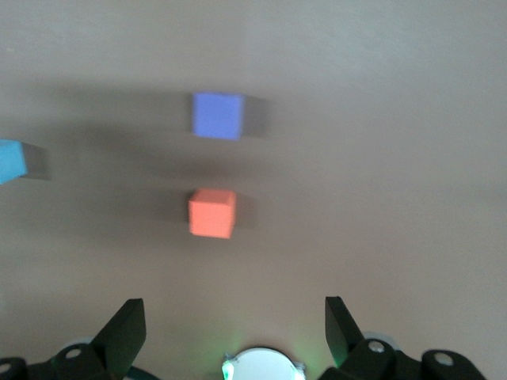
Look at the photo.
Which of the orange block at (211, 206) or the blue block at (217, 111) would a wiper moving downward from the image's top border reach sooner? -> The blue block
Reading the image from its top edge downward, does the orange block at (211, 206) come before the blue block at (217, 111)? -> No
